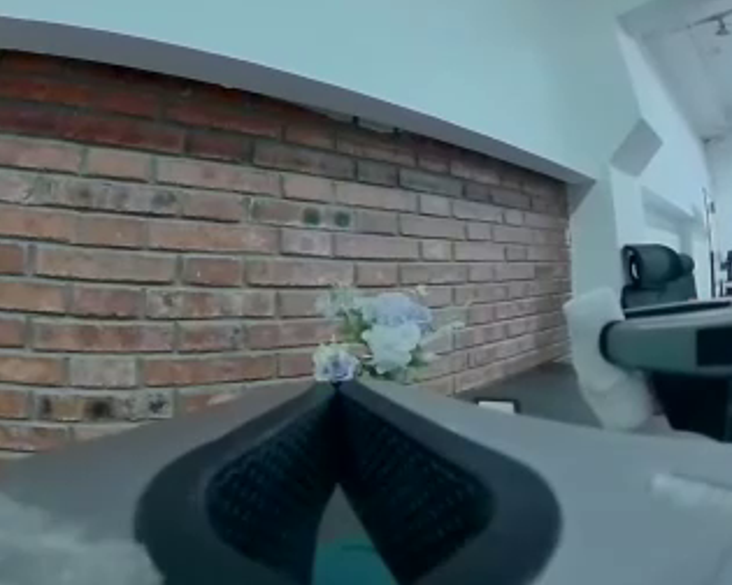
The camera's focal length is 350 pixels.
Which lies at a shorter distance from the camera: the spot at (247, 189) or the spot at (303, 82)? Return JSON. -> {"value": "spot at (303, 82)"}
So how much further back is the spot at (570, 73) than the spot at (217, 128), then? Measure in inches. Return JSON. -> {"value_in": 22.0}
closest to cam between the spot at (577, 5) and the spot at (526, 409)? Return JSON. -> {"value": "spot at (526, 409)"}
